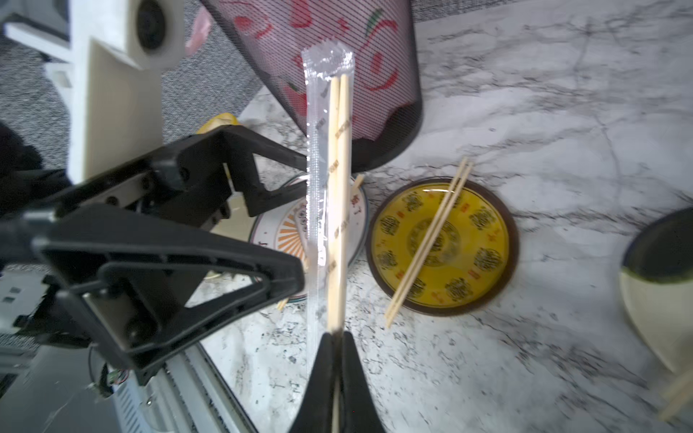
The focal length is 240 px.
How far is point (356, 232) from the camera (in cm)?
31.3
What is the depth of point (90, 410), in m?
0.377
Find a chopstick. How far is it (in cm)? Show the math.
Pixel: (456, 187)
Edges: (386, 325), (467, 165)
Span in the image = √((467 - 386)² + (325 - 165)²) = 179 px
Physical span ≈ 20.9 cm
Distance = focal length · physical span / span in the image = 240 · 20.9 / 179 = 28.0 cm
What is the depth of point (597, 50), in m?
0.309
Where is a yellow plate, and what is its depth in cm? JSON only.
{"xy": [470, 262], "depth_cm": 24.6}
